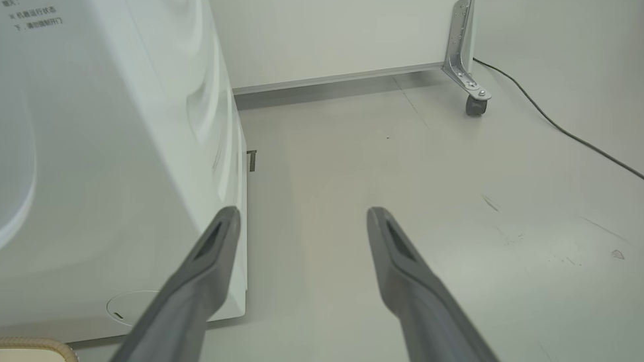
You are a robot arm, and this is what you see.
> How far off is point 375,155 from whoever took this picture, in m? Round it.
0.74
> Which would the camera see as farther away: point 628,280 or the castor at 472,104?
castor at 472,104
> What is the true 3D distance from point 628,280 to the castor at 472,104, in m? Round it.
0.47
